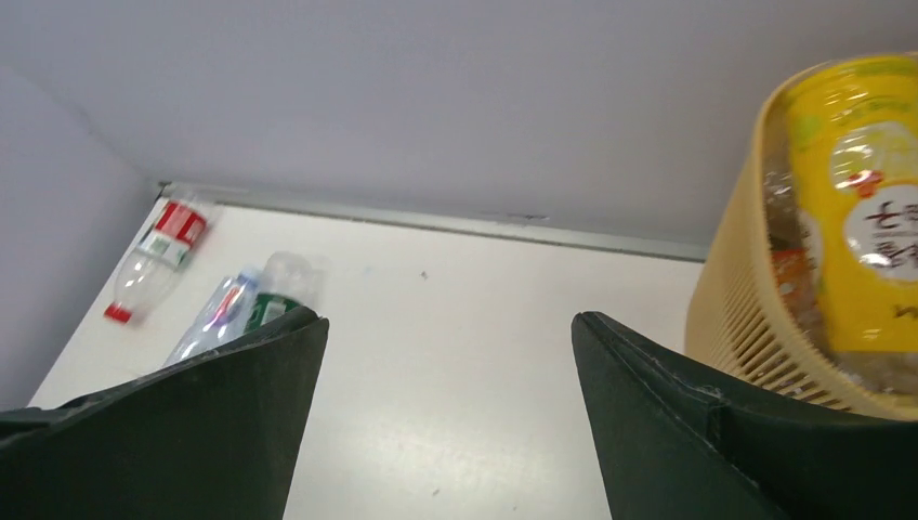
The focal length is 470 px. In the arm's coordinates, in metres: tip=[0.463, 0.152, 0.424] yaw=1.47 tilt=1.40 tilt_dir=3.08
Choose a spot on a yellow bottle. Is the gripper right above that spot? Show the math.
Yellow bottle: at (867, 217)
Where the gripper would land: (522, 463)
Error right in the picture ≈ 0.215 m
Error up in the picture ≈ 0.091 m
Picture right, in the arm's axes = (cos(yaw), sin(yaw)) = (cos(1.47), sin(1.47)) = (0.101, 0.995)
Picture up, in the arm's axes = (-sin(yaw), cos(yaw)) = (-0.995, 0.101)
Move = error right * picture right + error up * picture up = 0.215 * (0.101, 0.995) + 0.091 * (-0.995, 0.101) = (-0.069, 0.223) m
Goal = tip + move = (0.463, 0.152) + (-0.069, 0.223) = (0.394, 0.375) m
Length of the move = sqrt((-0.069)^2 + 0.223^2) = 0.233 m
Lined up (within 0.02 m)? 0.233 >= 0.02, so no
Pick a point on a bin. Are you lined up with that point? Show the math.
Bin: at (748, 314)
Where the gripper would land: (522, 463)
Error right in the picture ≈ 0.165 m
Error up in the picture ≈ 0.062 m
Picture right, in the arm's axes = (cos(yaw), sin(yaw)) = (cos(1.47), sin(1.47)) = (0.101, 0.995)
Picture up, in the arm's axes = (-sin(yaw), cos(yaw)) = (-0.995, 0.101)
Move = error right * picture right + error up * picture up = 0.165 * (0.101, 0.995) + 0.062 * (-0.995, 0.101) = (-0.045, 0.170) m
Goal = tip + move = (0.463, 0.152) + (-0.045, 0.170) = (0.418, 0.322) m
Length of the move = sqrt((-0.045)^2 + 0.170^2) = 0.176 m
Lined up (within 0.02 m)? 0.176 >= 0.02, so no
